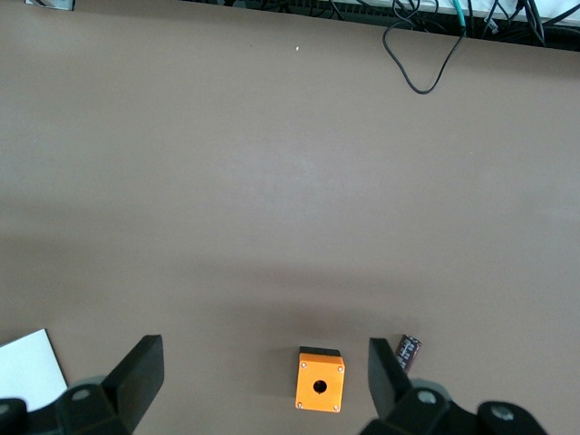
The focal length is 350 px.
What's the z-distance of the surface at 469,212 from the camera? Answer: around 61.0 centimeters
distance camera the surface at 141,327 Answer: around 62.0 centimeters
quick q: the surface at 313,180 under 44 centimeters from the cam? Answer: no
From the viewpoint of this shot, is the surface at 464,285 under 40 centimeters away? Answer: no
Distance from camera to the surface at 280,143: does it exceed 45 centimeters? Answer: yes
How distant is the surface at 313,180 from the surface at 385,281? Answer: around 21.7 centimeters
